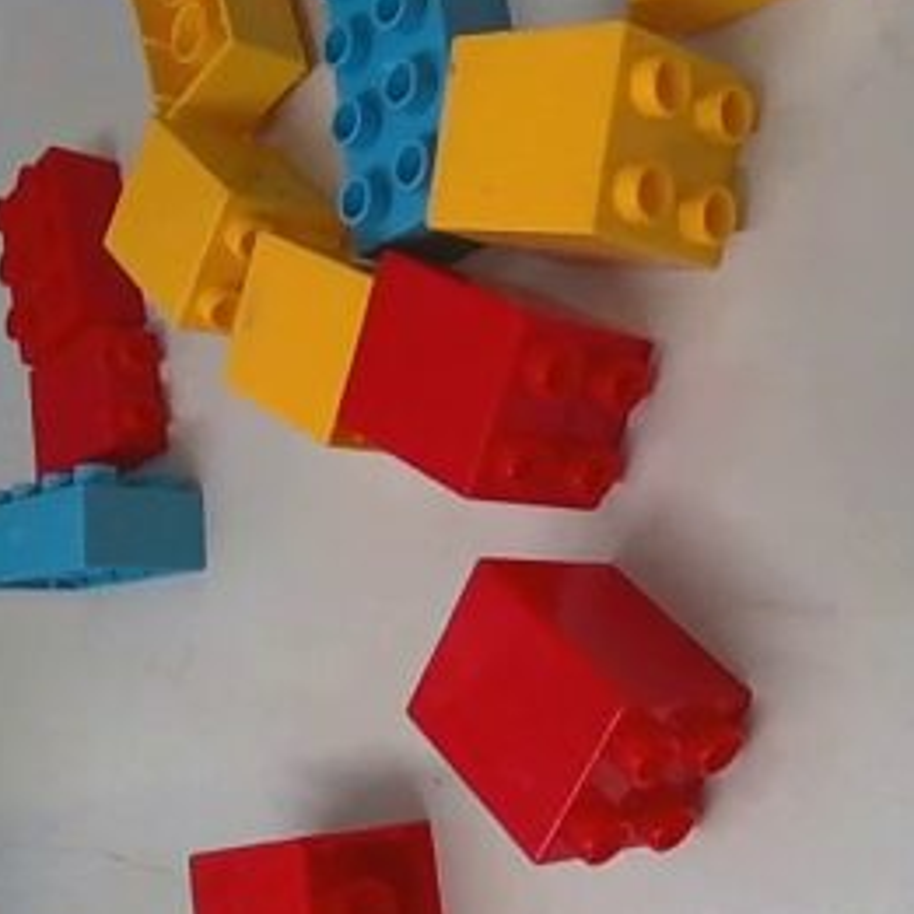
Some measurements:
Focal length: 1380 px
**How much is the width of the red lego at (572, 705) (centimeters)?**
Around 5 centimeters across.

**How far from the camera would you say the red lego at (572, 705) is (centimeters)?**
Approximately 20 centimeters.

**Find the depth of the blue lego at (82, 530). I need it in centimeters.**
About 31 centimeters from the camera.

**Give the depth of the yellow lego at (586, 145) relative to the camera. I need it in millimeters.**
Roughly 205 millimeters from the viewpoint.

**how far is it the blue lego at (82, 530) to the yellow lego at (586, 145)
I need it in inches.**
The distance is about 6 inches.

